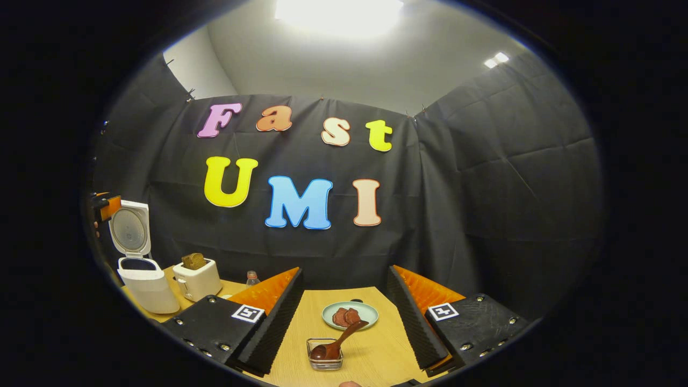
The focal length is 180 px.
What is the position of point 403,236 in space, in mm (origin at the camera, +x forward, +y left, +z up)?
(964, -346, -270)

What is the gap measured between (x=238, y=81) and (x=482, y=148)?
3.051 metres

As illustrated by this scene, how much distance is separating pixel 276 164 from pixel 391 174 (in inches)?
27.13

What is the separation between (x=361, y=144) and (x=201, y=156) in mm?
1015

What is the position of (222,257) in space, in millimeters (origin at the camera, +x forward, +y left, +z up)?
(725, 678, -380)

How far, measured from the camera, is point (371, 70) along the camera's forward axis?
1.567 meters

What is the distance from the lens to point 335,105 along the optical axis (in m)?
1.098

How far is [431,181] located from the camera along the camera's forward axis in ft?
3.108

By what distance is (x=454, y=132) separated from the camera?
2.737ft

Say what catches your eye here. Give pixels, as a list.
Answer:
- wooden spoon (336, 344)

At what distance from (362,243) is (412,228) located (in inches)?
12.50

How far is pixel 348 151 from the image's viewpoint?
1035 mm

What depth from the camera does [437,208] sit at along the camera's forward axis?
869mm

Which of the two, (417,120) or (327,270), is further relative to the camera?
(417,120)

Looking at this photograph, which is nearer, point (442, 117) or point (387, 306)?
point (387, 306)

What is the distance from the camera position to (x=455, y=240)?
29.00 inches

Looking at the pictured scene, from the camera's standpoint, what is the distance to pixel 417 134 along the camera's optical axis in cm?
117.0

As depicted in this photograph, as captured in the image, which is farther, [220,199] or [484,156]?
[220,199]
